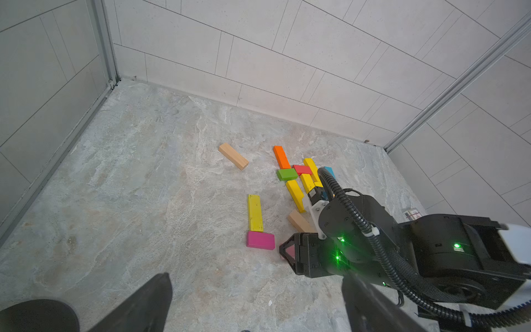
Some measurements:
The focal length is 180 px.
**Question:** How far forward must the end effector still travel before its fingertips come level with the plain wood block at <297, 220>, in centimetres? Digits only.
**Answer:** 27.9

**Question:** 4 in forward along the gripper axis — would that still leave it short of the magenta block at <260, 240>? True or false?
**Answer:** True.

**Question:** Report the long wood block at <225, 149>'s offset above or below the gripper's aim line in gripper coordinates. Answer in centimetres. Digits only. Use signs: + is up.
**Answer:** -8.2

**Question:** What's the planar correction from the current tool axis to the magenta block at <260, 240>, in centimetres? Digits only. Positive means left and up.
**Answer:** [-0.6, -20.1]

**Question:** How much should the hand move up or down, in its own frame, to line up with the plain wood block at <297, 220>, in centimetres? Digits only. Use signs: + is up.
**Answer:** -20.0

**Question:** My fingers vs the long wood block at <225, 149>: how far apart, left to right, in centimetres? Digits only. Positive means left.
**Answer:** 8.7

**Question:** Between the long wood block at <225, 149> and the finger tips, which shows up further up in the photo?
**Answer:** The long wood block at <225, 149>.

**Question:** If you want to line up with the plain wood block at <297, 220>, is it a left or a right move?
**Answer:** right

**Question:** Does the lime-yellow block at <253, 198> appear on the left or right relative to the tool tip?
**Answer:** left

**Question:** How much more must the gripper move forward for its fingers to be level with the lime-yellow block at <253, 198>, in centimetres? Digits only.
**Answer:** 30.6

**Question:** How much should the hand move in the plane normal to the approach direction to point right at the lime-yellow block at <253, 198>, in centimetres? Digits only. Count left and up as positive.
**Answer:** [1.1, -16.1]

